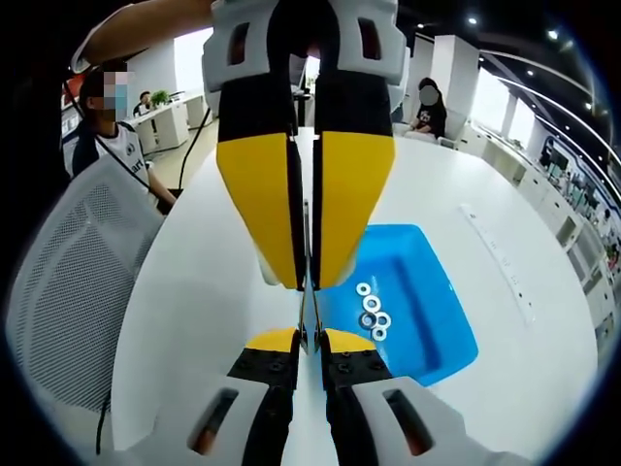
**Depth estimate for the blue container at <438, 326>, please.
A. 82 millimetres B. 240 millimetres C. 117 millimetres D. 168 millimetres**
D

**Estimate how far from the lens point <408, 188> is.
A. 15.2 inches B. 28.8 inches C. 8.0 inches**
A

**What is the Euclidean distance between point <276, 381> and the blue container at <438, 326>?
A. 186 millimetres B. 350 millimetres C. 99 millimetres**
A

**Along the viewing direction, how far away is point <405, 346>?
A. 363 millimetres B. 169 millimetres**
B

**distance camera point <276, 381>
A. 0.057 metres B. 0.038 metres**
A

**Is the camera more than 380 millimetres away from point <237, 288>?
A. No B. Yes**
A

